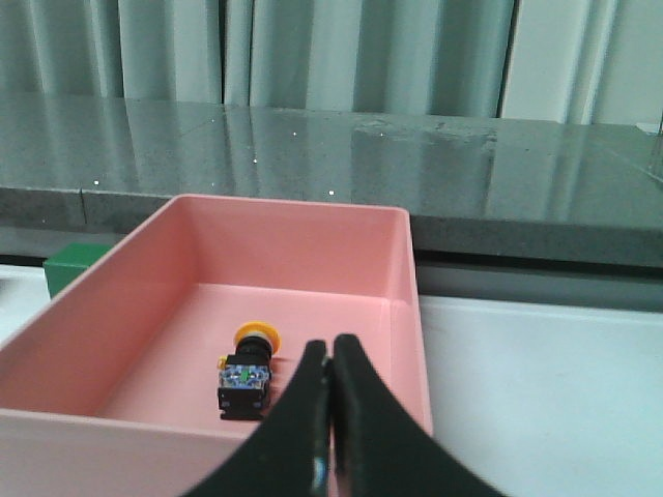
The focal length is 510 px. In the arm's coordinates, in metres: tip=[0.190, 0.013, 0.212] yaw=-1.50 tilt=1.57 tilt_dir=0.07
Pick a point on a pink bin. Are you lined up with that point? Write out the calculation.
Pink bin: at (143, 313)
Going straight down, the gripper lands: below the picture
Gap right in the picture ≈ -0.161 m
Gap up in the picture ≈ 0.297 m
Picture right, in the arm's axes = (cos(yaw), sin(yaw)) = (cos(-1.50), sin(-1.50)) = (0.071, -0.997)
Picture up, in the arm's axes = (-sin(yaw), cos(yaw)) = (0.997, 0.071)
Move = gap right × picture right + gap up × picture up = -0.161 × (0.071, -0.997) + 0.297 × (0.997, 0.071) = (0.285, 0.182) m
Goal = tip + move = (0.190, 0.013) + (0.285, 0.182) = (0.475, 0.195) m
Length of the move = √(0.285² + 0.182²) = 0.338 m
Lined up (within 0.02 m)? 0.338 ≥ 0.02, so no
